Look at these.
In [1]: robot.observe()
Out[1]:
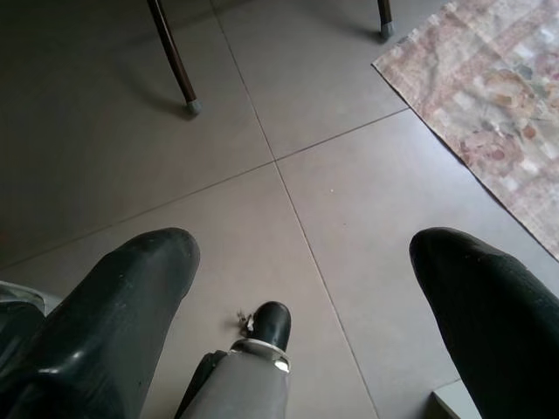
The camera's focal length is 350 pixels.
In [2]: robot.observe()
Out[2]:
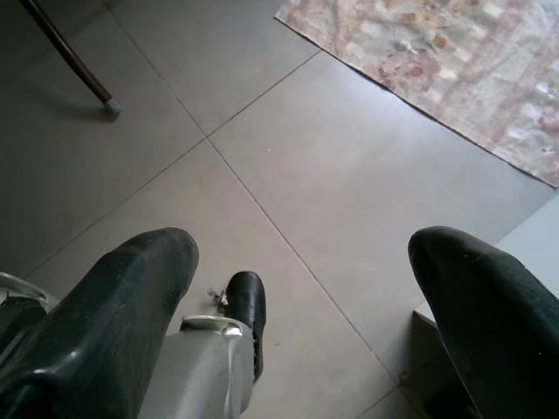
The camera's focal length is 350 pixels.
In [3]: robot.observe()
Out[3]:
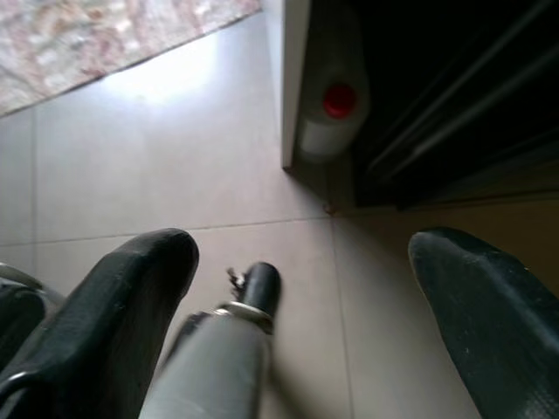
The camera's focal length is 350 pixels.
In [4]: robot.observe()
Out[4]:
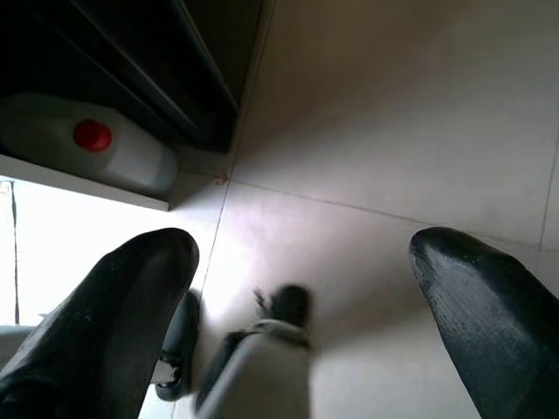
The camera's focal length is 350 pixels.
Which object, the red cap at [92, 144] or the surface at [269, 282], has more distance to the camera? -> The surface at [269, 282]
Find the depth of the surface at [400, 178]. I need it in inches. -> ~27.1 inches
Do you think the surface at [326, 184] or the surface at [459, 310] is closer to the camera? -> The surface at [459, 310]
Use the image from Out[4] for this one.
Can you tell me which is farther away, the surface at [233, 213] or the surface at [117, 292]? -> The surface at [233, 213]
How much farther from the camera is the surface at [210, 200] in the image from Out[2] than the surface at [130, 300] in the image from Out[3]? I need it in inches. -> 24.7 inches
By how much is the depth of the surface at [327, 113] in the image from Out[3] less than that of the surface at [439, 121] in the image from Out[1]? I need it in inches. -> 8.9 inches
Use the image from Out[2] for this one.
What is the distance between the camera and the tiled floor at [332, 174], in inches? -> ~27.0 inches
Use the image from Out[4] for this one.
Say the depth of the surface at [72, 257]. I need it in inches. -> ~28.4 inches
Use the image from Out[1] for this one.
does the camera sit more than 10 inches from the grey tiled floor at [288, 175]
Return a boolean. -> True
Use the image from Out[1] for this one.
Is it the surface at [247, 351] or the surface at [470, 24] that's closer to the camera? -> The surface at [247, 351]
